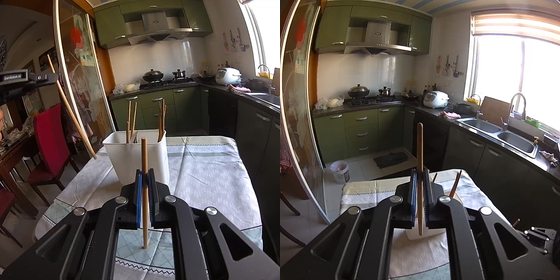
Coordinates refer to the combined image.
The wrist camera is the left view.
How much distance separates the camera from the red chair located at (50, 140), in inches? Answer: About 38.7 in.
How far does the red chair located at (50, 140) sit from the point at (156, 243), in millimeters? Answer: About 1152 mm.
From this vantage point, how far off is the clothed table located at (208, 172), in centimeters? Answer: About 34.7 cm.
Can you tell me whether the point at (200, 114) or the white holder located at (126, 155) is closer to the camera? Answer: The white holder located at (126, 155).
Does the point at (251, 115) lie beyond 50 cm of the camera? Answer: Yes.
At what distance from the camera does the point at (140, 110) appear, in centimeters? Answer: About 183.8 cm.
